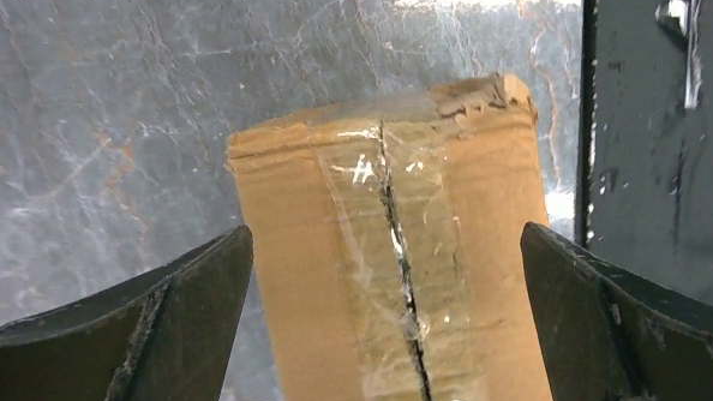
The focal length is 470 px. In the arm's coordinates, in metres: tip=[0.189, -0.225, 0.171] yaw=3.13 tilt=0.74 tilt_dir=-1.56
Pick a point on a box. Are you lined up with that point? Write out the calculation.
Box: pixel (388, 208)
Going straight down, the gripper lands at: (387, 220)
Offset right in the picture ≈ 0.000 m
Offset up in the picture ≈ 0.005 m
Picture right, in the arm's axes = (cos(yaw), sin(yaw)) = (cos(3.13), sin(3.13)) = (-1.000, 0.012)
Picture up, in the arm's axes = (-sin(yaw), cos(yaw)) = (-0.012, -1.000)
Move = offset right × picture right + offset up × picture up = 0.000 × (-1.000, 0.012) + 0.005 × (-0.012, -1.000) = (0.000, -0.005) m
Target = tip + move = (0.189, -0.225) + (0.000, -0.005) = (0.189, -0.230) m
Distance to move = √(0.000² + (-0.005)²) = 0.005 m
Lined up (within 0.02 m)? 0.005 < 0.02, so yes
